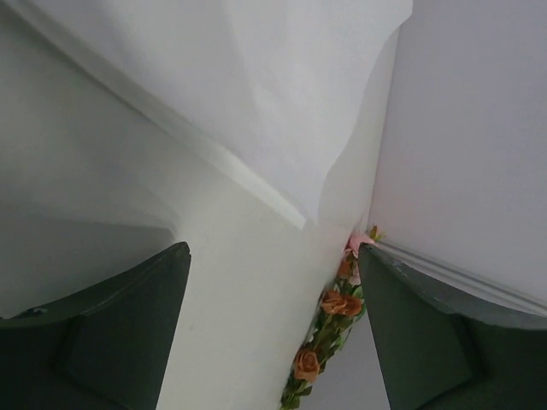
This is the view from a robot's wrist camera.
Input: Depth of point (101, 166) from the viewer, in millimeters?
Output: 105
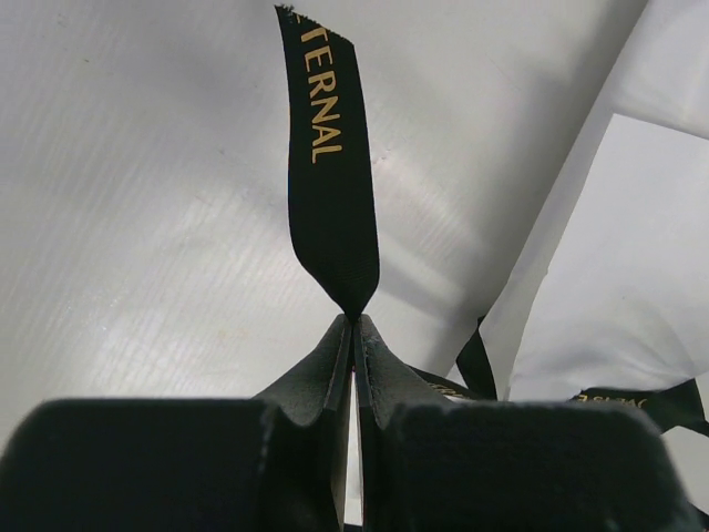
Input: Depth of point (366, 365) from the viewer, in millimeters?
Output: 96
